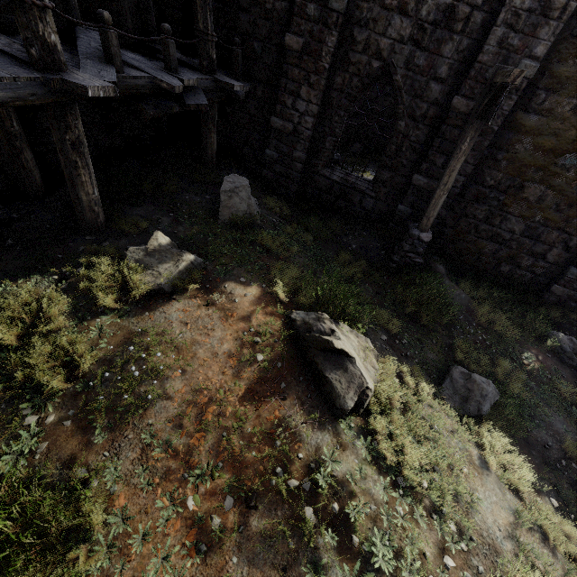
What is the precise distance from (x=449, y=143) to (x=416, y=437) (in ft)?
24.9

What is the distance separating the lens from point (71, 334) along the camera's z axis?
397 centimetres

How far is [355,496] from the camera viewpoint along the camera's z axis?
336cm

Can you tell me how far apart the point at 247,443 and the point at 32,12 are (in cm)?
615

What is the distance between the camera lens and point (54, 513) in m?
2.68

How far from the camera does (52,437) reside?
10.8 feet

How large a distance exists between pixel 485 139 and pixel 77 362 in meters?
10.1

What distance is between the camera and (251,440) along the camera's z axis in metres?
3.59

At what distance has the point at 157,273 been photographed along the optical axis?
198 inches

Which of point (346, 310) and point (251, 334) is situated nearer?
point (251, 334)

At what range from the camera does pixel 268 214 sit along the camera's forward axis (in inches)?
319

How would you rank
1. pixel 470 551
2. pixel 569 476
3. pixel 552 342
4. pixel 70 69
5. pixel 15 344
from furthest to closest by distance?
pixel 552 342, pixel 569 476, pixel 70 69, pixel 15 344, pixel 470 551

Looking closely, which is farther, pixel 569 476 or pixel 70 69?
pixel 569 476

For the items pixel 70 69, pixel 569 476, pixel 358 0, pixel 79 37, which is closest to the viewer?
pixel 70 69

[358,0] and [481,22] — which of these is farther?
[358,0]

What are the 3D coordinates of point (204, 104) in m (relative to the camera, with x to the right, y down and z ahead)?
(-1.89, -4.14, 6.48)

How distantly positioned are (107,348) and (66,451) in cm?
131

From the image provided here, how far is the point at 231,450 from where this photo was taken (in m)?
3.36

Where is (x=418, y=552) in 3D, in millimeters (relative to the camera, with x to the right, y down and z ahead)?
(1399, 2831, 3098)

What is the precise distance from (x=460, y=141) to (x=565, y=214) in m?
4.45

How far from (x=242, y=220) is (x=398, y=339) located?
4.61 metres

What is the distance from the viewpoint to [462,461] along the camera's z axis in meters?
4.23

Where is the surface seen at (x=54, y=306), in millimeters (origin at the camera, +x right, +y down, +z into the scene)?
(-3481, 262, 4293)
